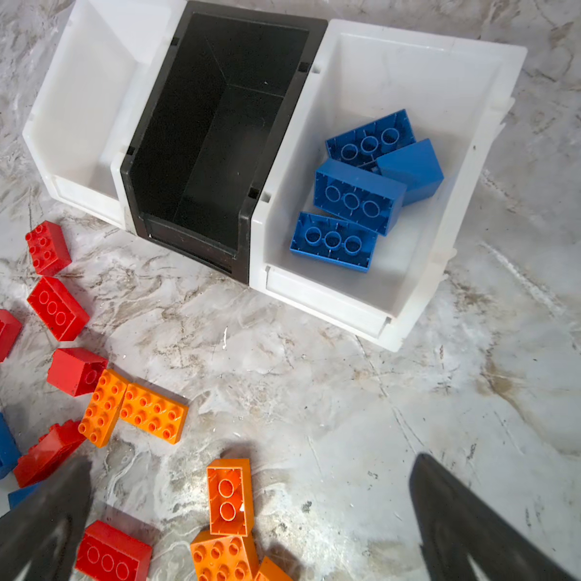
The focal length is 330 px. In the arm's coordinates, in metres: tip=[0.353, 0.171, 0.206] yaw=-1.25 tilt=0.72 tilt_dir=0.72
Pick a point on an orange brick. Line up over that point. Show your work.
Orange brick: pixel (227, 473)
Going straight down, the gripper lands at: (320, 394)
Offset right in the image ≈ -0.077 m
Offset up in the image ≈ -0.060 m
Image right, in the arm's axes = (cos(yaw), sin(yaw)) = (cos(-1.25), sin(-1.25)) = (0.315, -0.949)
Image up, in the arm's axes = (-sin(yaw), cos(yaw)) = (0.949, 0.315)
Move = offset right × image right + offset up × image up = -0.077 × (0.315, -0.949) + (-0.060) × (0.949, 0.315) = (-0.081, 0.054) m
Goal = tip + move = (0.353, 0.171) + (-0.081, 0.054) = (0.272, 0.225) m
Distance to move = √((-0.081)² + 0.054²) = 0.097 m
Lined up to begin with (within 0.02 m)? 0.097 ≥ 0.02, so no
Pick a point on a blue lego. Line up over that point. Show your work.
Blue lego: pixel (333, 240)
Going straight down, the gripper lands at: (320, 394)
Offset right in the image ≈ 0.017 m
Offset up in the image ≈ 0.115 m
Image right, in the arm's axes = (cos(yaw), sin(yaw)) = (cos(-1.25), sin(-1.25)) = (0.315, -0.949)
Image up, in the arm's axes = (-sin(yaw), cos(yaw)) = (0.949, 0.315)
Move = offset right × image right + offset up × image up = 0.017 × (0.315, -0.949) + 0.115 × (0.949, 0.315) = (0.114, 0.020) m
Goal = tip + move = (0.353, 0.171) + (0.114, 0.020) = (0.467, 0.191) m
Distance to move = √(0.114² + 0.020²) = 0.116 m
Lined up to begin with (within 0.02 m)? 0.116 ≥ 0.02, so no
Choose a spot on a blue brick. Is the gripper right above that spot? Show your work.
Blue brick: pixel (356, 194)
Going straight down, the gripper lands at: (320, 394)
Offset right in the image ≈ 0.036 m
Offset up in the image ≈ 0.138 m
Image right, in the arm's axes = (cos(yaw), sin(yaw)) = (cos(-1.25), sin(-1.25)) = (0.315, -0.949)
Image up, in the arm's axes = (-sin(yaw), cos(yaw)) = (0.949, 0.315)
Move = offset right × image right + offset up × image up = 0.036 × (0.315, -0.949) + 0.138 × (0.949, 0.315) = (0.142, 0.009) m
Goal = tip + move = (0.353, 0.171) + (0.142, 0.009) = (0.495, 0.180) m
Distance to move = √(0.142² + 0.009²) = 0.142 m
Lined up (within 0.02 m)? 0.142 ≥ 0.02, so no
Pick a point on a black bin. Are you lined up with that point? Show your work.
Black bin: pixel (201, 152)
Going straight down, the gripper lands at: (320, 394)
Offset right in the image ≈ -0.108 m
Offset up in the image ≈ 0.217 m
Image right, in the arm's axes = (cos(yaw), sin(yaw)) = (cos(-1.25), sin(-1.25)) = (0.315, -0.949)
Image up, in the arm's axes = (-sin(yaw), cos(yaw)) = (0.949, 0.315)
Move = offset right × image right + offset up × image up = -0.108 × (0.315, -0.949) + 0.217 × (0.949, 0.315) = (0.172, 0.171) m
Goal = tip + move = (0.353, 0.171) + (0.172, 0.171) = (0.525, 0.342) m
Distance to move = √(0.172² + 0.171²) = 0.243 m
Lined up (within 0.02 m)? 0.243 ≥ 0.02, so no
